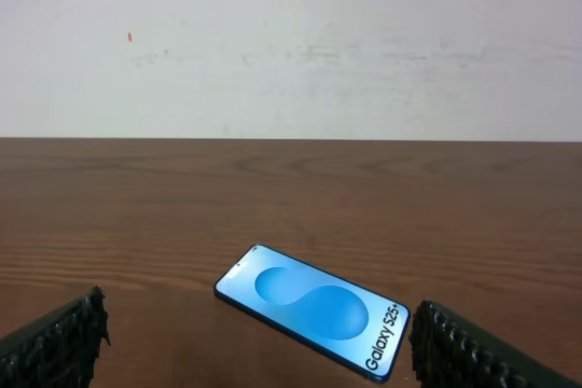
Prompt: Camera-to-phone range?
Response: 284 mm.

Prompt: In the real world, how long is the phone?
Response: 154 mm.

